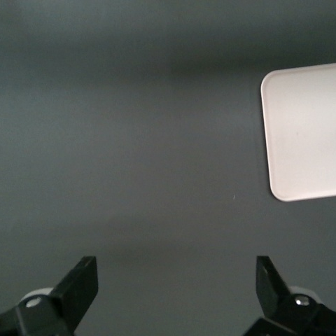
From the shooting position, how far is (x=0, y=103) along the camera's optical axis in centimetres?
59.5

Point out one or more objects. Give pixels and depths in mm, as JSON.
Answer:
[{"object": "tray", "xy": [334, 140], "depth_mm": 529}]

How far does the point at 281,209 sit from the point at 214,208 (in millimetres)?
141

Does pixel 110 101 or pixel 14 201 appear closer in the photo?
pixel 110 101

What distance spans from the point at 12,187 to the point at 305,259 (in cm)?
65.0

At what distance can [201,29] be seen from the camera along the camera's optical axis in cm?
54.1

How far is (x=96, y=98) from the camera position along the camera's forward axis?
1.879 ft

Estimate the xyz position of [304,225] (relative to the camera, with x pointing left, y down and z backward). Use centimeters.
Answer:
(-29.1, 12.3, -54.9)

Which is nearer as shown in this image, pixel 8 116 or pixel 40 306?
pixel 40 306

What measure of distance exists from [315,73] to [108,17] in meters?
0.44

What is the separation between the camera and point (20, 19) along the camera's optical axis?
577 millimetres

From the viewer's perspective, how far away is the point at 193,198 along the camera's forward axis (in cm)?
56.8

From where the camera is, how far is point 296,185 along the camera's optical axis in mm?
544

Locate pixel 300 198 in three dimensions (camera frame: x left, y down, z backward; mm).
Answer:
(-279, 64, -545)

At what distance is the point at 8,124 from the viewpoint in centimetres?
59.6

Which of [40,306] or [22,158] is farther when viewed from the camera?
[22,158]

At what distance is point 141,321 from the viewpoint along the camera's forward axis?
602 millimetres

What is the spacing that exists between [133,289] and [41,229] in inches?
9.38
